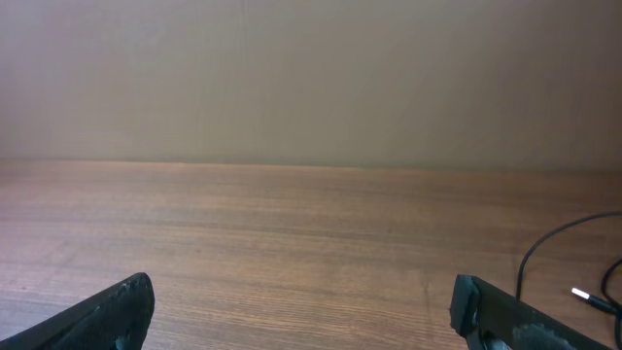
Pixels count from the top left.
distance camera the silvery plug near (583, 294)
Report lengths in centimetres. 32 cm
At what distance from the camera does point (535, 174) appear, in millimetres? 572 mm
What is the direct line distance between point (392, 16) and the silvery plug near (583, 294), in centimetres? 46 cm
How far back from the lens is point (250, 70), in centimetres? 60 cm
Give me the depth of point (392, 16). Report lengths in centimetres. 52 cm
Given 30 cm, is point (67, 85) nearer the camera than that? No
